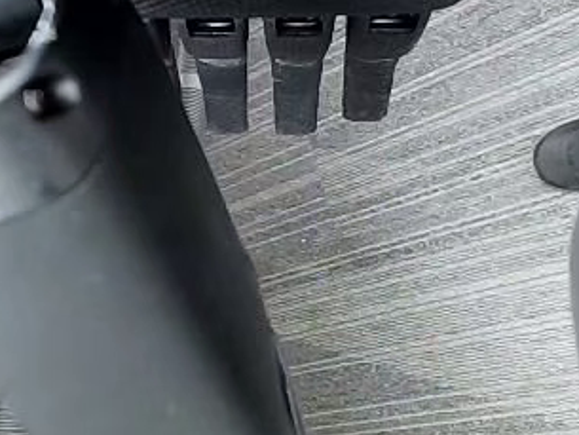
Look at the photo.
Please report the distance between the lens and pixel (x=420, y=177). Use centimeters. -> ~60.1cm
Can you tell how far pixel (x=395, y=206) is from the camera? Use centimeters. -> ~61.6cm
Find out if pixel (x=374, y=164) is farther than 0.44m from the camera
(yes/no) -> Yes
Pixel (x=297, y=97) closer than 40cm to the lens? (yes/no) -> Yes
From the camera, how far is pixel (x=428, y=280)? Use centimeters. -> ~61.0cm
